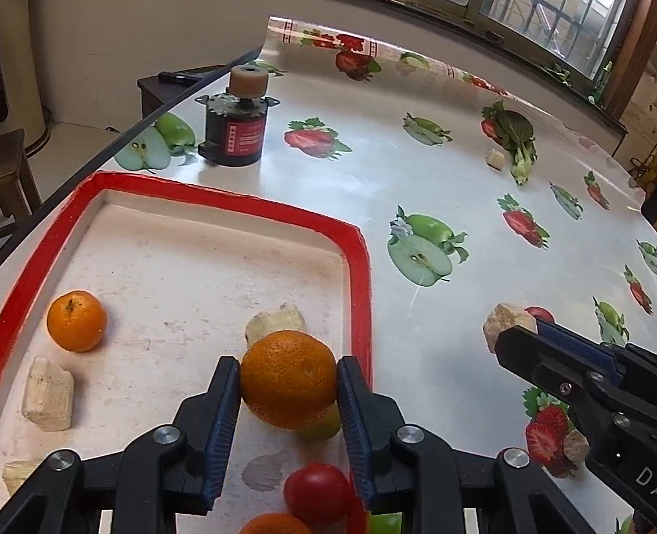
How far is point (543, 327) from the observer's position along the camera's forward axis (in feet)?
0.483

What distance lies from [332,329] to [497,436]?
0.140 meters

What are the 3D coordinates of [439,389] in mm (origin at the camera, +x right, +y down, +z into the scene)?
(76, 81, 223)

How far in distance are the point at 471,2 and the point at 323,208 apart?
127.0 centimetres

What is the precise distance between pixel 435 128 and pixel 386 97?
0.310 ft

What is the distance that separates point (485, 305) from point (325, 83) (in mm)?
413

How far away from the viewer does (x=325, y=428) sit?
6.71 inches

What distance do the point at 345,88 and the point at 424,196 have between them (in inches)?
10.21

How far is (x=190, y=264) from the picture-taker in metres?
0.226

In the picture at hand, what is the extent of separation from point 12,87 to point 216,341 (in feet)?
6.035

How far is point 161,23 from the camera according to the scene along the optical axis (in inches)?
44.07

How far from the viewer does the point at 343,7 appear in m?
1.038

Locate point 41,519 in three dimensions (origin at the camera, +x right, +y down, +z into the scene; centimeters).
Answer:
(-5.8, 5.4, 4.2)

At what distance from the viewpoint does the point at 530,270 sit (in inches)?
13.22

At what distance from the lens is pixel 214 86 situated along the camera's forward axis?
1.273ft

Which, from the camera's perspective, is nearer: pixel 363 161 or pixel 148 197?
pixel 148 197

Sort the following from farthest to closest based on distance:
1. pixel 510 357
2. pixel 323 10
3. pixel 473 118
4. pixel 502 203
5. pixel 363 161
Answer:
pixel 323 10, pixel 473 118, pixel 502 203, pixel 363 161, pixel 510 357

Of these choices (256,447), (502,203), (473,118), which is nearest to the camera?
(256,447)

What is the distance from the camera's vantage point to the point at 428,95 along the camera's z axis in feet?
1.773

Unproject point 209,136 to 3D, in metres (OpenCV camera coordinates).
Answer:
(-0.107, -0.121, 0.302)

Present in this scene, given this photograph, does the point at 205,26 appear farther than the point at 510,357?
Yes

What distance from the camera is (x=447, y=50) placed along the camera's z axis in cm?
108.3
